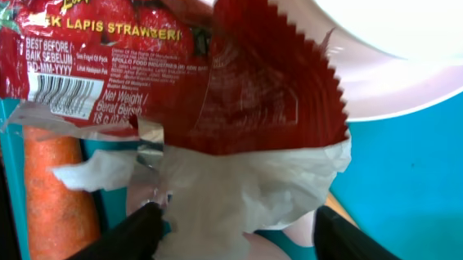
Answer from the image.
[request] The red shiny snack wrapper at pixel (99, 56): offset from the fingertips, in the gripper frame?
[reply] 53 mm to the left, 50 mm up and 33 mm forward
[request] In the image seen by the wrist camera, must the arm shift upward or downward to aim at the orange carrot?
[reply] down
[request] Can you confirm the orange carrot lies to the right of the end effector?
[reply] Nope
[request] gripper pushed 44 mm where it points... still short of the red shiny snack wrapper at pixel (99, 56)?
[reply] Nope
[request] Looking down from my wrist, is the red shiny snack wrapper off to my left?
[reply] Yep
